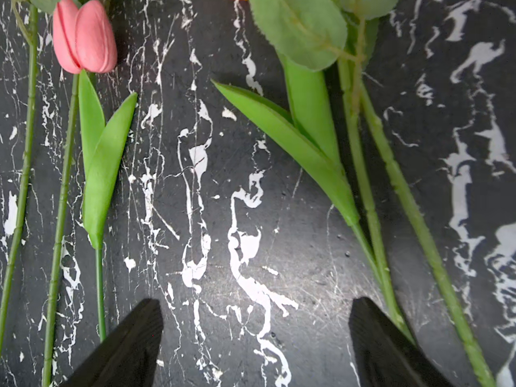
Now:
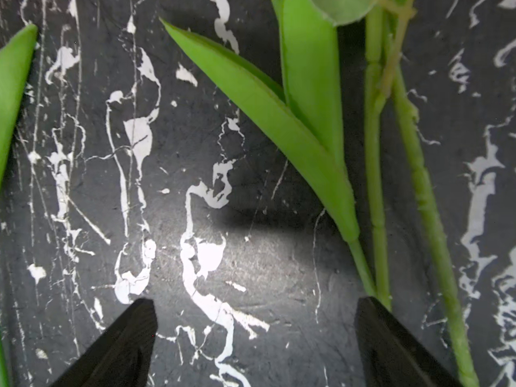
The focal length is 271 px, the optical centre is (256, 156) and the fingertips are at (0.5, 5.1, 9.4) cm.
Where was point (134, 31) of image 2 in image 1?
[195, 89]
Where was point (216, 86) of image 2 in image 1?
[248, 119]
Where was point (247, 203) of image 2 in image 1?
[275, 202]
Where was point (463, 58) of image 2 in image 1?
[425, 80]
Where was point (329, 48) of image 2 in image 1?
[319, 85]
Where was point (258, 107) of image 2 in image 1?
[276, 130]
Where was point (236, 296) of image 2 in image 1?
[270, 279]
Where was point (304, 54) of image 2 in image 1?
[303, 91]
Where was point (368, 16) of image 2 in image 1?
[337, 62]
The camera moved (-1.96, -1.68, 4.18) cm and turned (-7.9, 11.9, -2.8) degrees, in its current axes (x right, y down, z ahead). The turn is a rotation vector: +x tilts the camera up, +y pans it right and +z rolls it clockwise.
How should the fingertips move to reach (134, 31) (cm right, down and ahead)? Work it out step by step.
In image 1: (195, 89)
Lens distortion: small
Corrected for the turn = (195, 89) rotated by (7.9, -11.9, 2.8) degrees = (132, 36)
Parallax in y = 36 - 31 = 5 px, too small to triangulate
Depth ~ 12.0 cm
Right of the camera ~ -5.4 cm
Down from the camera ~ -5.2 cm
From the fingertips = (right, down, depth) - fingertips = (-5.4, -5.2, 12.0) - (0.5, 5.1, 9.4) = (-5.9, -10.3, 2.6) cm
Would the fingertips close on that exact spot? no
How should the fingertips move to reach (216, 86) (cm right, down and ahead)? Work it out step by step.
In image 1: (248, 119)
Lens distortion: small
Corrected for the turn = (248, 119) rotated by (7.9, -11.9, 2.8) degrees = (192, 76)
Parallax in x = 192 - 216 = -24 px
Pixels from centre = 192 - 256 = -64 px
Depth = (focal length * move right - pixels from centre * move ahead) / parallax = (271 * (-1.96) - (-64) * 4.18) / (-24) = (-531.16 - (-267.52)) / (-24) = -263.64 / (-24) = 11.0 cm
Right of the camera = (x - centre x) * depth / focal length = (216 - 256) * 11.0 / 271 = -1.6 cm
Down from the camera = (y - centre y) * depth / focal length = (86 - 156) * 11.0 / 271 = -2.8 cm
From the fingertips = (right, down, depth) - fingertips = (-1.6, -2.8, 11.0) - (0.5, 5.1, 9.4) = (-2.1, -7.9, 1.6) cm
Would the fingertips close on that exact spot? no
